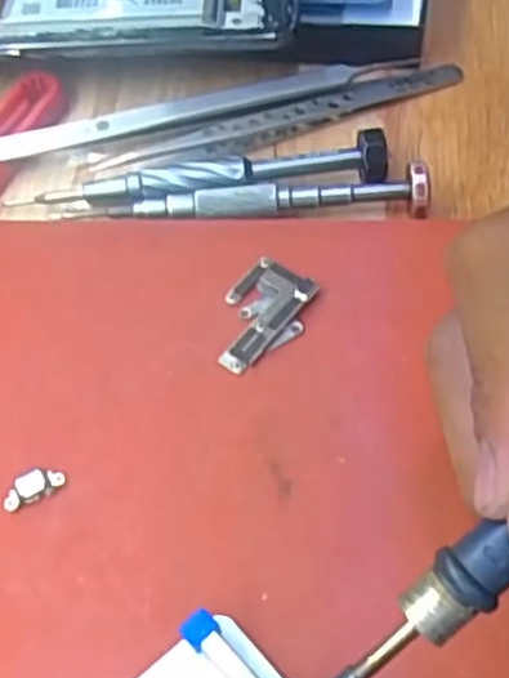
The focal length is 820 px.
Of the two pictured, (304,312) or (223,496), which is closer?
(223,496)

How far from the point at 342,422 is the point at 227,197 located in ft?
0.278

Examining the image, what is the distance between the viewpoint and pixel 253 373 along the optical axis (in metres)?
0.225

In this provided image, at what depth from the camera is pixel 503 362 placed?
141 mm

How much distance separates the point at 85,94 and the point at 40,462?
0.502ft

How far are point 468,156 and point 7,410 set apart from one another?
0.168 m

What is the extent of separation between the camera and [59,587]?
0.194 meters

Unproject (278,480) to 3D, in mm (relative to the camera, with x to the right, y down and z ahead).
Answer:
(6, 36, 207)

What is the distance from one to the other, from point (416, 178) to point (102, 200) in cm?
10.0

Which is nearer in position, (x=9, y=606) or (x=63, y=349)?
(x=9, y=606)

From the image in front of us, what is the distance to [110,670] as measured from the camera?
183mm

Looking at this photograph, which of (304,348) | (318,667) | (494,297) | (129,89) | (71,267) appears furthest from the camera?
(129,89)

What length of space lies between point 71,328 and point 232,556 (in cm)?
8.4

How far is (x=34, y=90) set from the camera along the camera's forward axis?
291 millimetres

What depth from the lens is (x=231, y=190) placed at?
10.18 inches

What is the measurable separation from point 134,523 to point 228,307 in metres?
0.070

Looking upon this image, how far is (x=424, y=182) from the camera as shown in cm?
24.8

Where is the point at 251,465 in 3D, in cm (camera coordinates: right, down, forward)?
(-0.1, 3.3, 21.0)

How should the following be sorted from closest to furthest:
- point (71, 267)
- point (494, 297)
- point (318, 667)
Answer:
point (494, 297), point (318, 667), point (71, 267)

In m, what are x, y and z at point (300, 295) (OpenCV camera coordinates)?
(0.013, -0.012, 0.236)

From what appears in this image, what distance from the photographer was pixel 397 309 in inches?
9.24

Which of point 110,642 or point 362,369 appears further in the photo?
point 362,369

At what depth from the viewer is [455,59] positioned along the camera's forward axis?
11.78 inches
